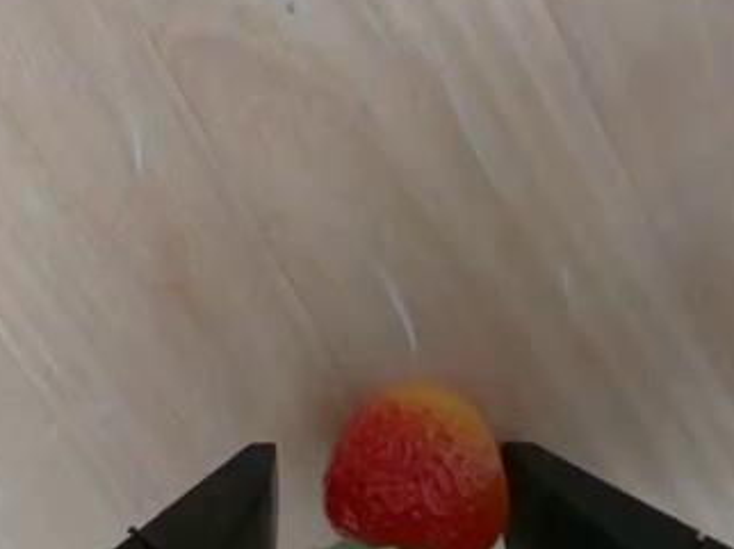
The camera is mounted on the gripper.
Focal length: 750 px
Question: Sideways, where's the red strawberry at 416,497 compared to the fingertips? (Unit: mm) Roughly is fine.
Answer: right: 2 mm

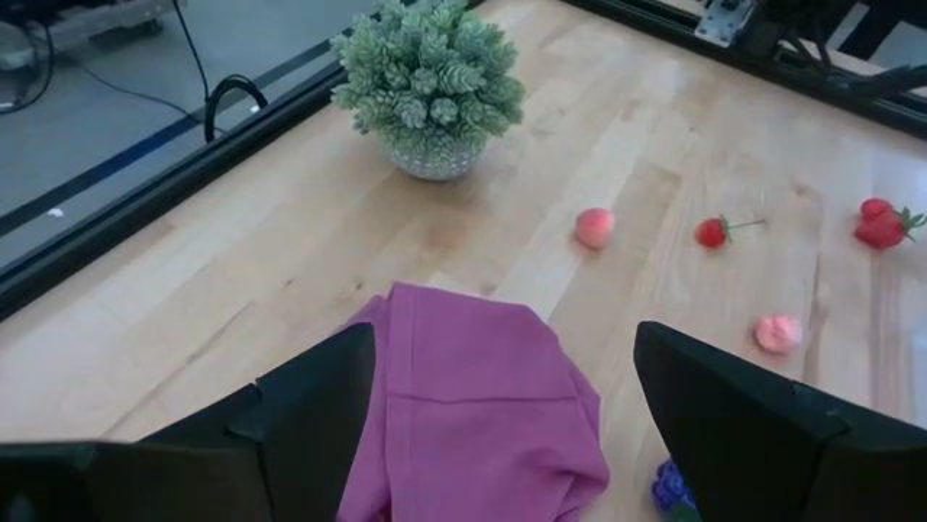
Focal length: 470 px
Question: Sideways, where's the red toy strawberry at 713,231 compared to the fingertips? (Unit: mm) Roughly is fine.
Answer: right: 209 mm

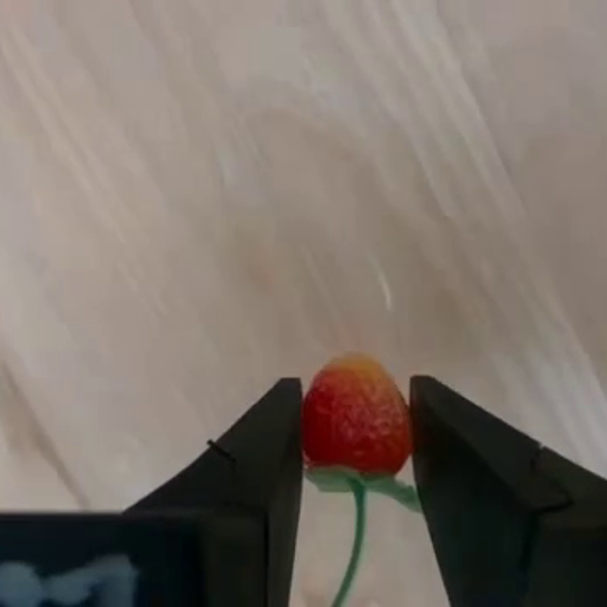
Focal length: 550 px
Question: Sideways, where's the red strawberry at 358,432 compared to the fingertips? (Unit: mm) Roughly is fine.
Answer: left: 1 mm

